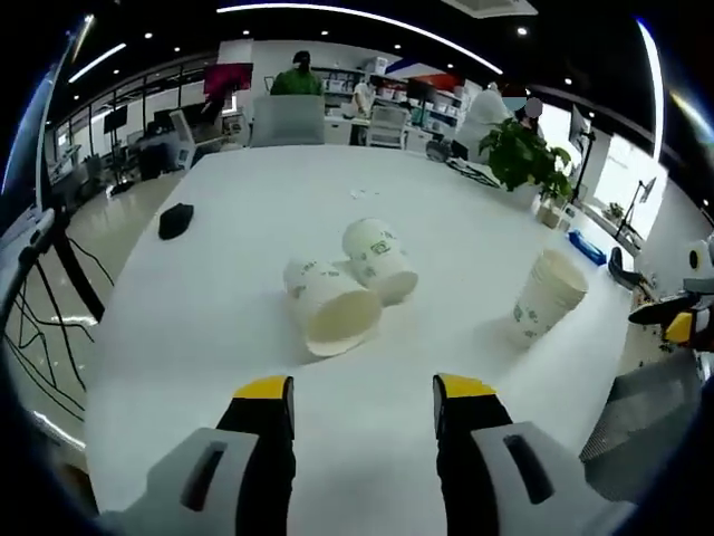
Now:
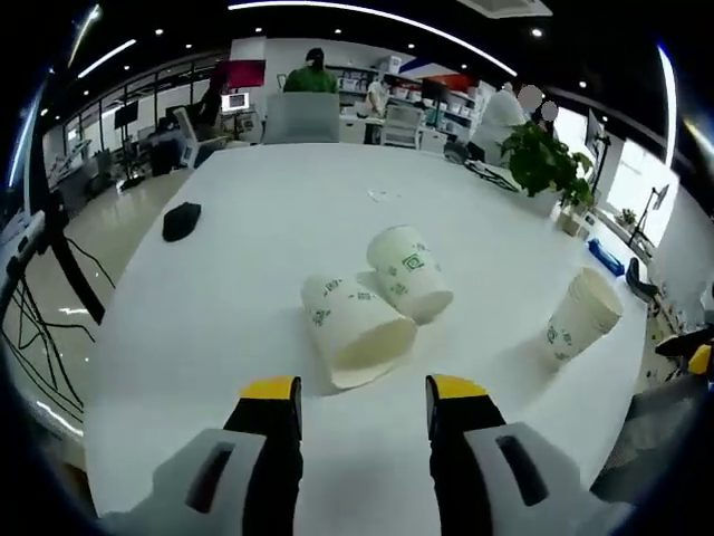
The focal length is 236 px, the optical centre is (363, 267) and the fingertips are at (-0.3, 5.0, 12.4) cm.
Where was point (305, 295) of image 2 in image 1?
[286, 276]
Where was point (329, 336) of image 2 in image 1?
[305, 309]
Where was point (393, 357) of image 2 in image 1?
[363, 330]
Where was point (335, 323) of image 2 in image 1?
[310, 297]
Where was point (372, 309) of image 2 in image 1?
[339, 282]
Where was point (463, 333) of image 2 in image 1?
[432, 313]
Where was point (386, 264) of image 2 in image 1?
[358, 251]
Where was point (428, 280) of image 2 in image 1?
[395, 263]
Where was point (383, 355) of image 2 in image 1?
[354, 328]
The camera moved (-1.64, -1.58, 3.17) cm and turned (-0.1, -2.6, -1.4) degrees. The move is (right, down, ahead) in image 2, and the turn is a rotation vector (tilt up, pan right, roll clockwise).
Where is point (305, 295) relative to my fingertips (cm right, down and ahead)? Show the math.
Same point in image 1: (286, 276)
Lens distortion: small
Without the rotation = (286, 276) rotated by (0.1, 2.6, 1.4) degrees = (297, 274)
Parallax in y = 274 - 295 = -21 px
Pixels from centre = 274 - 267 = 7 px
Depth = (focal length × move down - pixels from centre × move ahead) / parallax = (236 × (-1.58) - 7 × 3.17) / (-21) = (-372.88 - 22.19) / (-21) = -395.07 / (-21) = 18.8 cm
Right of the camera ≈ -4.8 cm
Down from the camera ≈ 2.3 cm
Offset = (right, down, depth) - fingertips = (-4.8, 2.3, 18.8) - (-0.3, 5.0, 12.4) = (-4.5, -2.7, 6.4) cm
Between the fingers? no
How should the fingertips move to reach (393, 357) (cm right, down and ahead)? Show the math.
Same point in image 1: (363, 330)
Lens distortion: too large to triangulate
Depth ≈ 18.3 cm
Right of the camera ≈ 2.4 cm
Down from the camera ≈ 7.4 cm
Offset = (right, down, depth) - fingertips = (2.4, 7.4, 18.3) - (-0.3, 5.0, 12.4) = (2.7, 2.4, 5.9) cm
Between the fingers? no
